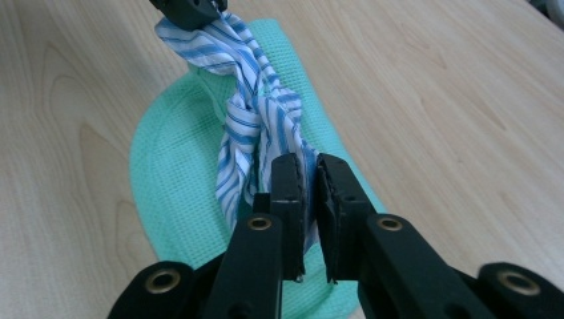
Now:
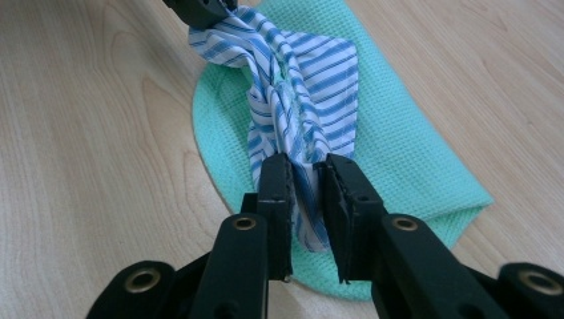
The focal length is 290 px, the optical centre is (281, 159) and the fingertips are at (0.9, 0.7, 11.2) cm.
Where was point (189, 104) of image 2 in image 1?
[126, 150]
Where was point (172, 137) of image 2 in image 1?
[106, 186]
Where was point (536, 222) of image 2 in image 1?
[457, 261]
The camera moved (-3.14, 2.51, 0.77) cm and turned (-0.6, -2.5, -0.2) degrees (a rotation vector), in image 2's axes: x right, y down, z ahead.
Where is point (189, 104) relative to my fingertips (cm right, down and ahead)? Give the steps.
Match in image 1: (126, 150)
Lens distortion: small
With the camera's turn undone = (126, 150) rotated by (0.6, 2.5, 0.2) degrees = (142, 147)
Parallax in x = 142 − 189 = -47 px
Pixels from centre = 142 − 281 = -139 px
Depth = (focal length × move right − pixels from centre × move ahead) ÷ parallax = (290 × (-3.14) − (-139) × 0.77) ÷ (-47) = (-910.6 − (-107.03)) ÷ (-47) = -803.57 ÷ (-47) = 17.1 cm
Right of the camera = (x − centre x) × depth ÷ focal length = (189 − 281) × 17.1 ÷ 290 = -5.4 cm
Down from the camera = (y − centre y) × depth ÷ focal length = (104 − 159) × 17.1 ÷ 290 = -3.2 cm
Offset = (right, down, depth) − fingertips = (-5.4, -3.2, 17.1) − (0.9, 0.7, 11.2) = (-6.3, -3.9, 5.9) cm
Between the fingers? no
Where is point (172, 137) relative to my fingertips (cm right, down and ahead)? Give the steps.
Match in image 1: (106, 186)
Lens distortion: small
With the camera's turn undone = (106, 186) rotated by (0.6, 2.5, 0.2) degrees = (123, 182)
Parallax in x = 123 − 172 = -49 px
Pixels from centre = 123 − 281 = -158 px
Depth = (focal length × move right − pixels from centre × move ahead) ÷ parallax = (290 × (-3.14) − (-158) × 0.77) ÷ (-49) = (-910.6 − (-121.66)) ÷ (-49) = -788.94 ÷ (-49) = 16.1 cm
Right of the camera = (x − centre x) × depth ÷ focal length = (172 − 281) × 16.1 ÷ 290 = -6.1 cm
Down from the camera = (y − centre y) × depth ÷ focal length = (137 − 159) × 16.1 ÷ 290 = -1.2 cm
Offset = (right, down, depth) − fingertips = (-6.1, -1.2, 16.1) − (0.9, 0.7, 11.2) = (-7.0, -1.9, 4.9) cm
Between the fingers? no
